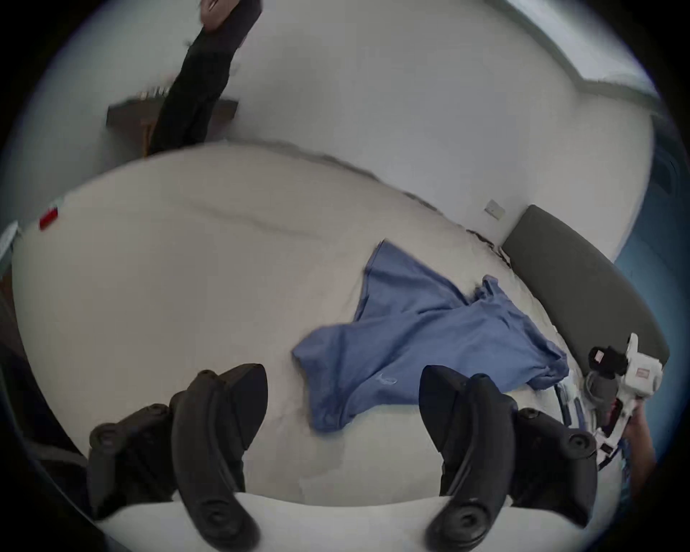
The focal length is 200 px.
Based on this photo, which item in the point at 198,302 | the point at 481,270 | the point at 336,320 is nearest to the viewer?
the point at 198,302

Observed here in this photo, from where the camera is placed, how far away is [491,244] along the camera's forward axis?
53.21 inches

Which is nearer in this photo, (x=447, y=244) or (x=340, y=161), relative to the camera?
(x=447, y=244)

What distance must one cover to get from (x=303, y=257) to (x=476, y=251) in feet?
3.111

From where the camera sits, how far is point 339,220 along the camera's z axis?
0.487m

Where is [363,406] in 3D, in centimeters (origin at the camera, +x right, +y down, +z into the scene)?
(1.8, 13.2, 18.0)

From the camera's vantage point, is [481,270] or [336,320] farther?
[481,270]

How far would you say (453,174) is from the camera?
3.768 ft

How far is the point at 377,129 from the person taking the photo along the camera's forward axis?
1055 mm

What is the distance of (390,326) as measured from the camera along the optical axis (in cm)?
27.1

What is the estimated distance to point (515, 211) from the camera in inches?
46.77

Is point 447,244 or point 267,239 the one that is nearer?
point 267,239

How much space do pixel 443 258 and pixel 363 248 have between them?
0.314m

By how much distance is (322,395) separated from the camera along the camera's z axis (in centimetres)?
17.6

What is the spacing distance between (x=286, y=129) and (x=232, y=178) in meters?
0.961

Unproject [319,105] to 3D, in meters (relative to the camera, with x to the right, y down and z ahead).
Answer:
(-0.164, -1.084, 0.985)

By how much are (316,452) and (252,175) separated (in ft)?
2.107

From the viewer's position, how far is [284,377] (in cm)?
17.8

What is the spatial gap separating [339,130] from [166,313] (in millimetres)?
1345

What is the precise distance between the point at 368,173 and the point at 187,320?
1338 mm

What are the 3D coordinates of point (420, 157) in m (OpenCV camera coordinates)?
(0.488, -0.777, 1.124)

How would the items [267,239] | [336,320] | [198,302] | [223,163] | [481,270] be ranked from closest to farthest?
[198,302] → [336,320] → [267,239] → [223,163] → [481,270]

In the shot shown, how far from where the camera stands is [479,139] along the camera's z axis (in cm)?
96.2
